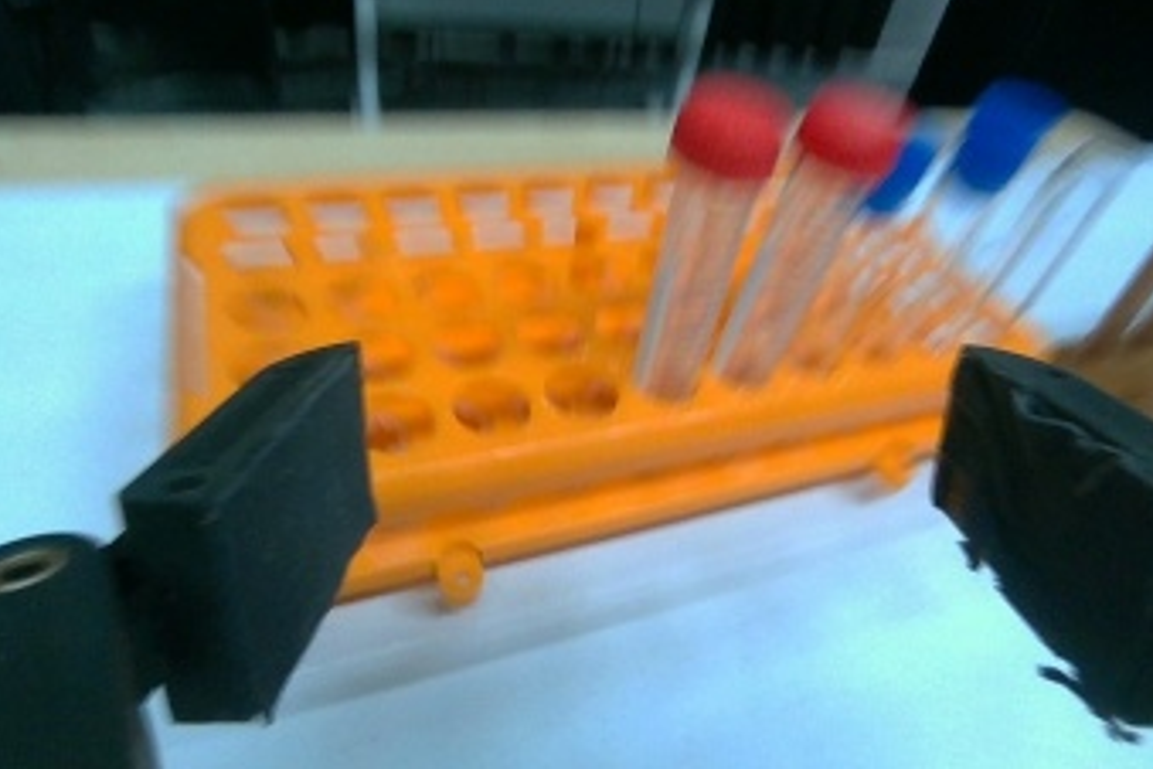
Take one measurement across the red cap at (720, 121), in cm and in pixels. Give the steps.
Actual span ≈ 2.1 cm
Opposite edges: (680, 108), (780, 141)
Apparent span = √((780 − 680)² + (141 − 108)²) = 105 px
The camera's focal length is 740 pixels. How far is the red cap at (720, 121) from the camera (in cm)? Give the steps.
Distance = focal length × actual span ÷ apparent span = 740 × 2.1 ÷ 105 = 14.8 cm
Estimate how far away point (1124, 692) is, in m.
0.066
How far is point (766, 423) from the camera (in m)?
0.190
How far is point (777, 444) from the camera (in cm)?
21.0
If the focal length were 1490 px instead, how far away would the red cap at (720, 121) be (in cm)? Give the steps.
Distance = focal length × actual span ÷ apparent span = 1490 × 2.1 ÷ 105 = 29.8 cm
